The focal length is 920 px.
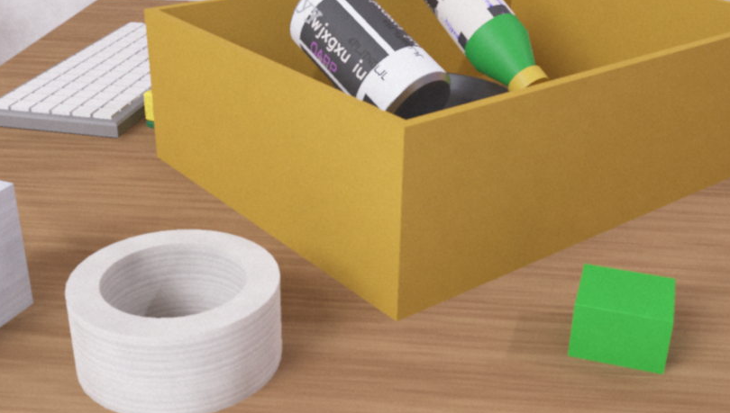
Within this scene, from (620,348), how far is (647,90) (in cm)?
19.8

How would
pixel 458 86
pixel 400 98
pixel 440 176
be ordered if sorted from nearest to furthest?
pixel 440 176
pixel 400 98
pixel 458 86

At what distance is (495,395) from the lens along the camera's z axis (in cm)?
47.0

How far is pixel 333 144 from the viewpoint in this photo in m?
0.53

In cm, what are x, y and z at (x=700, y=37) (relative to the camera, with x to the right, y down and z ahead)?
(28.0, -14.2, 76.6)

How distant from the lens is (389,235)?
513 millimetres

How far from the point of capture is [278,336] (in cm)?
48.3

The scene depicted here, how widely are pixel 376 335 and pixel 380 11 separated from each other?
270mm

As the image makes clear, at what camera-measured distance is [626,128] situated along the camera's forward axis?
23.88 inches

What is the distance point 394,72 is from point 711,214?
0.25 metres

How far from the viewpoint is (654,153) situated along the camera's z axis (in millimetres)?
640

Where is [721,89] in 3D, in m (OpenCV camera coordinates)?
(0.259, -0.085, 0.665)

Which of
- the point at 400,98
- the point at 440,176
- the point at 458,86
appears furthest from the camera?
the point at 458,86

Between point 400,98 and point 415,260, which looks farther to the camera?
point 400,98

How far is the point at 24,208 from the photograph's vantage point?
2.143ft

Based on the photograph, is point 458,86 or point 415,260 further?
point 458,86

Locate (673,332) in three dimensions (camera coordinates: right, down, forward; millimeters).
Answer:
(177, 72, 525)

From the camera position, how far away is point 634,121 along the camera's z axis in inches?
23.99

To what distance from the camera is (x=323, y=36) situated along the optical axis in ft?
2.20

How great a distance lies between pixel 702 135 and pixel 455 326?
0.27m

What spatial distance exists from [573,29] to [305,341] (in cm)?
49.1

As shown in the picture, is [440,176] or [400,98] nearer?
[440,176]

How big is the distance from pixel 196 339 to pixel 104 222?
0.23m
